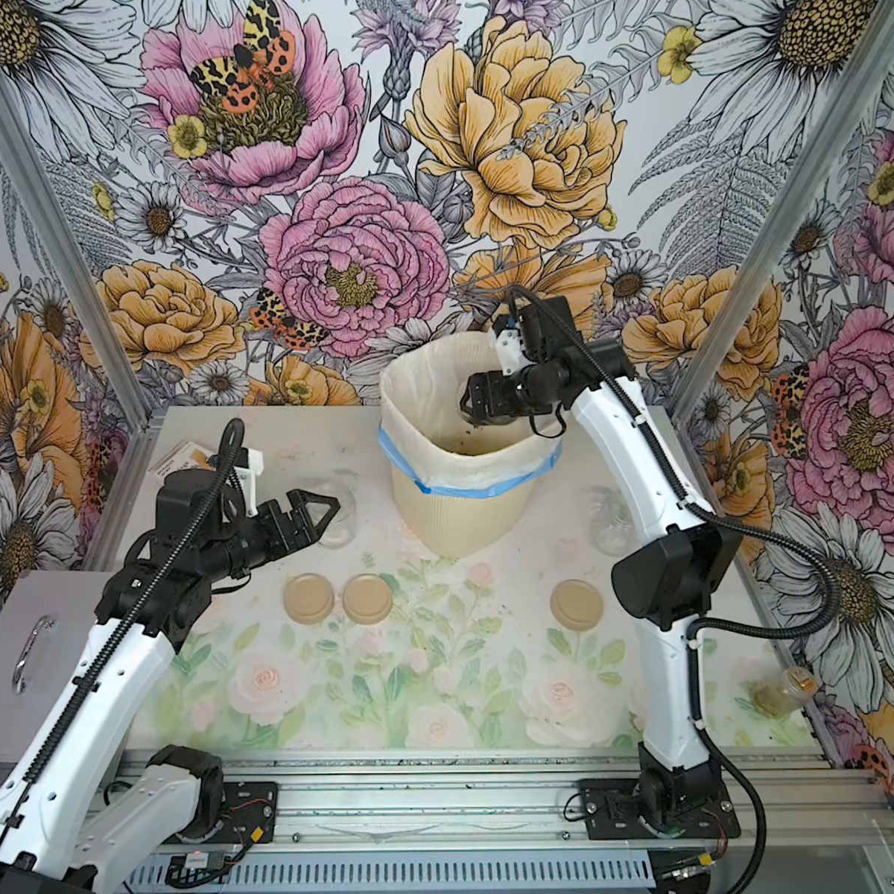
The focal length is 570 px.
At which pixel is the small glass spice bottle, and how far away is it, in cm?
(784, 690), 78.9 cm
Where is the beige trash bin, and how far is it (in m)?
(455, 530), 1.037 m
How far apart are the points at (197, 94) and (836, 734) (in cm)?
133.5
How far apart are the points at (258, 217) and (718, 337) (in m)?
0.894
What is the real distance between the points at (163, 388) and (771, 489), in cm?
120.4
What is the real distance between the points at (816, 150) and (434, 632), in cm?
93.5
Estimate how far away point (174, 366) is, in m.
1.187
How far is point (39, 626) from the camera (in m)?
0.714
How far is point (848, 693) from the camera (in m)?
0.825
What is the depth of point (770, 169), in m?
0.893
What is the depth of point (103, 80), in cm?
79.8
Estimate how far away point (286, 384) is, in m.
1.229
